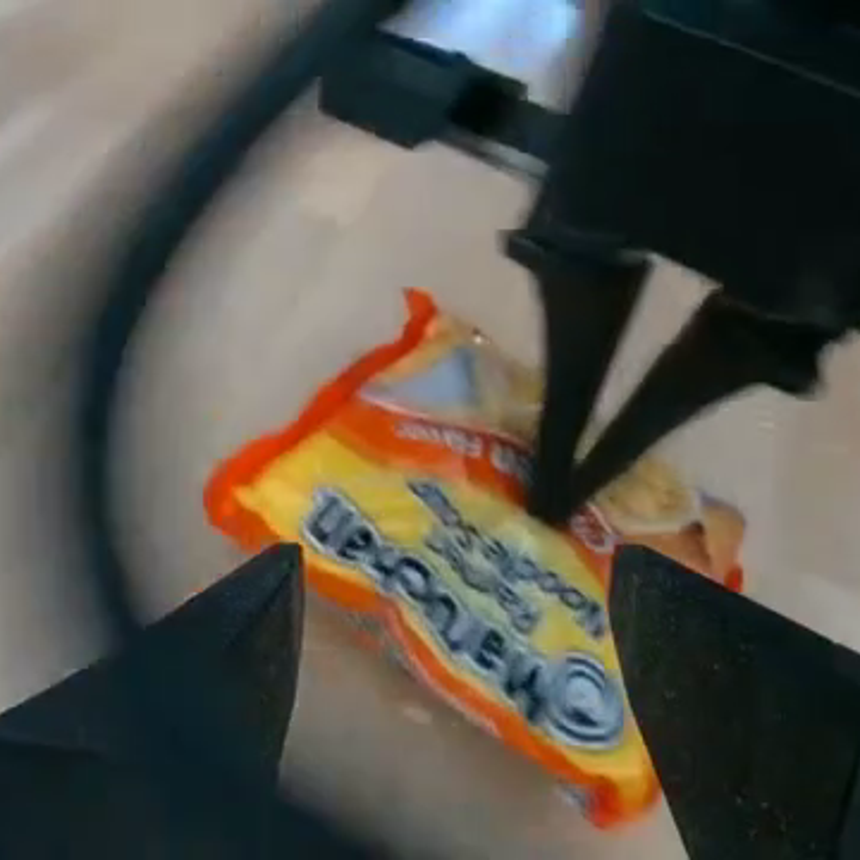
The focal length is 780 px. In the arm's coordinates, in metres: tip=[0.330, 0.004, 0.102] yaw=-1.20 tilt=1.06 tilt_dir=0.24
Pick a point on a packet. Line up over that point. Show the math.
Packet: pixel (388, 481)
Spot straight below the gripper: (325, 789)
Error right in the image ≈ 0.011 m
Error up in the image ≈ 0.081 m
Image right, in the arm's axes = (cos(yaw), sin(yaw)) = (cos(-1.20), sin(-1.20)) = (0.362, -0.932)
Image up, in the arm's axes = (-sin(yaw), cos(yaw)) = (0.932, 0.362)
Move = error right · image right + error up · image up = 0.011 · (0.362, -0.932) + 0.081 · (0.932, 0.362) = (0.079, 0.019) m
Goal = tip + move = (0.330, 0.004) + (0.079, 0.019) = (0.409, 0.023) m
Distance to move = √(0.079² + 0.019²) = 0.081 m
Lined up before moving (within 0.02 m)? 0.081 ≥ 0.02, so no
